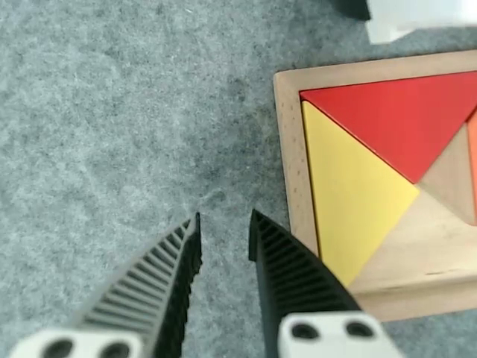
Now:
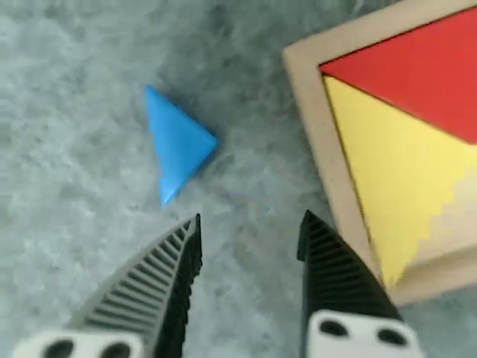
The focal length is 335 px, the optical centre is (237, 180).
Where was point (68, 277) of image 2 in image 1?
[40, 278]
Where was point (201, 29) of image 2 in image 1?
[221, 91]
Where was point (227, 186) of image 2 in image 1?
[213, 218]
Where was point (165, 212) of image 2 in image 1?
[152, 232]
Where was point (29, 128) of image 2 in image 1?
[60, 134]
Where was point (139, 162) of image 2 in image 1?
[143, 181]
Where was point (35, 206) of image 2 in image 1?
[37, 202]
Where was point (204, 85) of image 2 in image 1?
[214, 131]
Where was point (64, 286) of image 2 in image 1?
[33, 288]
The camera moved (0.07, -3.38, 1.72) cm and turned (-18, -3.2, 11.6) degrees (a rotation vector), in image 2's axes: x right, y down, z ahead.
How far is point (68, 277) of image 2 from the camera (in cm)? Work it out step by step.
Same point in image 1: (40, 278)
Lens distortion: small
Without the rotation = (40, 278) rotated by (18, 3.2, -11.6) degrees = (86, 202)
Disparity in y = 202 - 277 = -75 px
Pixels from centre = 202 - 180 = 22 px
Depth = (focal length · move down - pixels from centre · move ahead) / disparity = (335 · (-3.38) - 22 · 1.72) / (-75) = (-1132.3 - 37.84) / (-75) = -1170.14 / (-75) = 15.6 cm
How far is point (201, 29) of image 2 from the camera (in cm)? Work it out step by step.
Same point in image 1: (221, 91)
Lens distortion: small
Without the rotation = (221, 91) rotated by (18, 3.2, -11.6) degrees = (207, -31)
Disparity in y = -31 - 29 = -60 px
Pixels from centre = -31 - 180 = -211 px
Depth = (focal length · move down - pixels from centre · move ahead) / disparity = (335 · (-3.38) - (-211) · 1.72) / (-60) = (-1132.3 - (-362.92)) / (-60) = -769.38 / (-60) = 12.8 cm
